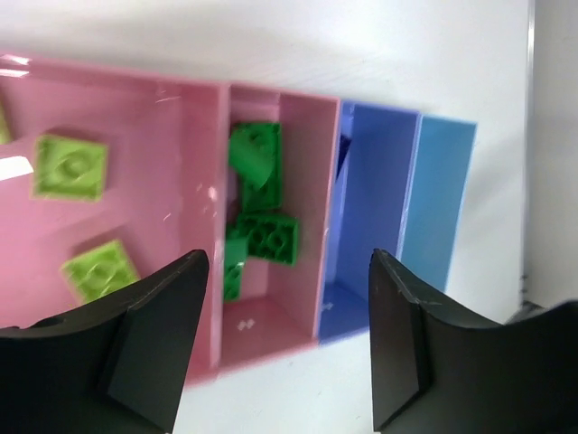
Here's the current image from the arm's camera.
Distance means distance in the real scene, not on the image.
What's the spatial distance between pixel (45,302) and pixel (365,91)?

29 cm.

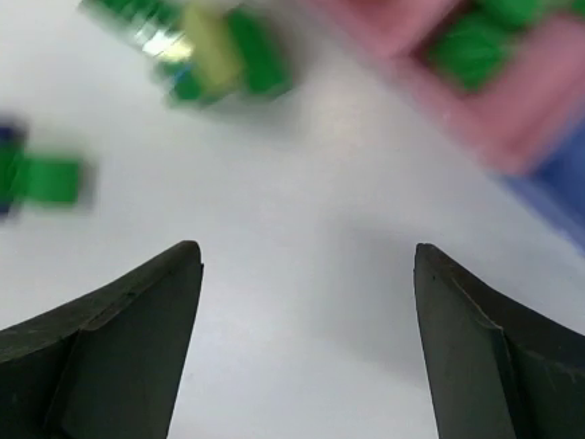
What's the spatial distance between pixel (63,55) and pixel (446,149)?

23 cm.

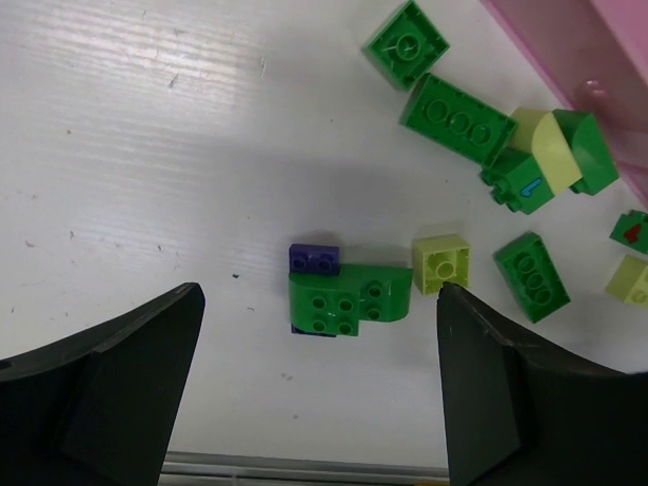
What's the spatial distance between pixel (469,442) and pixel (213,148)?

20 cm.

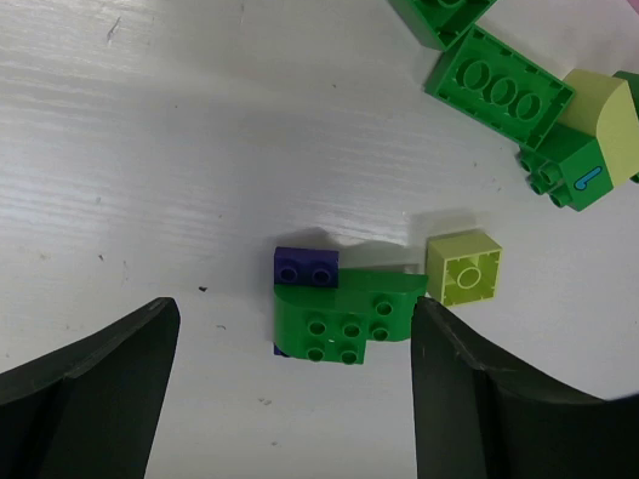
What's the spatial distance between pixel (96,471) and pixel (424,454)?

7 cm.

